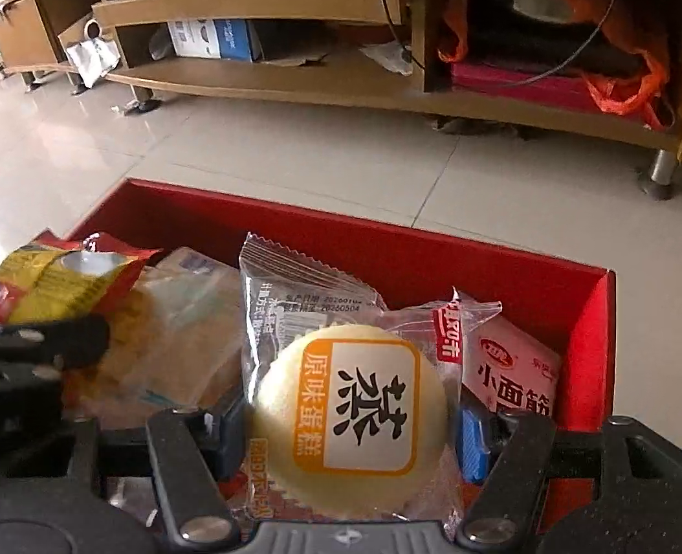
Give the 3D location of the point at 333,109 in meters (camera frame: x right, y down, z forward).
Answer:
(-0.015, -0.331, 0.914)

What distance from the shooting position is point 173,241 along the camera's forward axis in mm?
291

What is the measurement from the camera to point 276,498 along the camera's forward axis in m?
0.107

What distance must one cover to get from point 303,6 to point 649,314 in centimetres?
63.8

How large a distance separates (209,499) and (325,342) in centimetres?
5.8

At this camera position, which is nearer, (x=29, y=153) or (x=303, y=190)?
(x=303, y=190)

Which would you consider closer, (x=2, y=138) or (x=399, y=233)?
(x=399, y=233)

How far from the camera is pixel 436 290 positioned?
23.8 centimetres

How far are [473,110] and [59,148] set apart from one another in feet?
3.166

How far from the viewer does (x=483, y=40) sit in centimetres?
61.0

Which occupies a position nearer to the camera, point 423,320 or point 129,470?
point 129,470

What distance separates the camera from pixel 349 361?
11.4cm

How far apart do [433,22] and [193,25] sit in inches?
20.06

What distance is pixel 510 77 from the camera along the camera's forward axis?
615mm

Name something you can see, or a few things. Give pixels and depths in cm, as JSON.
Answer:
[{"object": "wrapped cake", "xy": [350, 408], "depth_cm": 10.9}, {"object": "red box", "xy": [589, 343], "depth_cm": 19.0}]

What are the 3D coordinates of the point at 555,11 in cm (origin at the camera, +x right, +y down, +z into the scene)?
(30.8, -38.3, 56.9)

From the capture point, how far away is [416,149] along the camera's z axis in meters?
0.799

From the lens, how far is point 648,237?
2.012 feet
